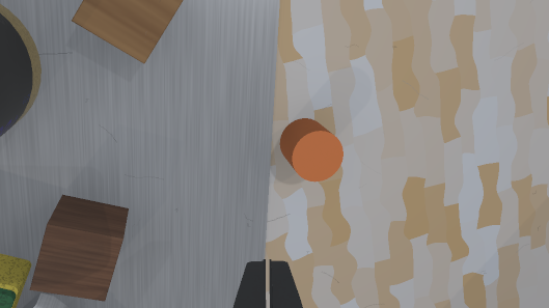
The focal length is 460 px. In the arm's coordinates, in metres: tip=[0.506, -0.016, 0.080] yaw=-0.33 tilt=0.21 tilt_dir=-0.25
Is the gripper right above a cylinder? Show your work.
Cylinder: pixel (311, 149)
Going straight down, the gripper lands at: (219, 143)
Offset right in the image ≈ 0.043 m
Offset up in the image ≈ 0.001 m
Image right, in the arm's axes = (cos(yaw), sin(yaw)) = (cos(-0.33), sin(-0.33)) = (0.946, -0.324)
Image up, in the arm's axes = (-sin(yaw), cos(yaw)) = (0.324, 0.946)
Move = offset right · image right + offset up · image up = 0.043 · (0.946, -0.324) + 0.001 · (0.324, 0.946) = (0.041, -0.013) m
New position = tip + move = (0.506, -0.016) + (0.041, -0.013) = (0.547, -0.029) m
Distance to move = √(0.041² + (-0.013)²) = 0.043 m
Lined up (within 0.02 m)? 0.043 ≥ 0.02, so no
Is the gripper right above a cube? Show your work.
Cube: pixel (80, 249)
Going straight down, the gripper lands at: (219, 143)
Offset right in the image ≈ -0.067 m
Offset up in the image ≈ -0.033 m
Image right, in the arm's axes = (cos(yaw), sin(yaw)) = (cos(-0.33), sin(-0.33)) = (0.946, -0.324)
Image up, in the arm's axes = (-sin(yaw), cos(yaw)) = (0.324, 0.946)
Move = offset right · image right + offset up · image up = -0.067 · (0.946, -0.324) + (-0.033) · (0.324, 0.946) = (-0.074, -0.010) m
New position = tip + move = (0.506, -0.016) + (-0.074, -0.010) = (0.432, -0.026) m
Distance to move = √((-0.074)² + (-0.010)²) = 0.075 m
Lined up (within 0.02 m)? 0.075 ≥ 0.02, so no
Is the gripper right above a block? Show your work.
Block: pixel (128, 7)
Going straight down, the gripper lands at: (219, 143)
Offset right in the image ≈ -0.037 m
Offset up in the image ≈ 0.071 m
Image right, in the arm's axes = (cos(yaw), sin(yaw)) = (cos(-0.33), sin(-0.33)) = (0.946, -0.324)
Image up, in the arm's axes = (-sin(yaw), cos(yaw)) = (0.324, 0.946)
Move = offset right · image right + offset up · image up = -0.037 · (0.946, -0.324) + 0.071 · (0.324, 0.946) = (-0.012, 0.079) m
New position = tip + move = (0.506, -0.016) + (-0.012, 0.079) = (0.494, 0.063) m
Distance to move = √((-0.012)² + 0.079²) = 0.080 m
Lined up (within 0.02 m)? 0.080 ≥ 0.02, so no
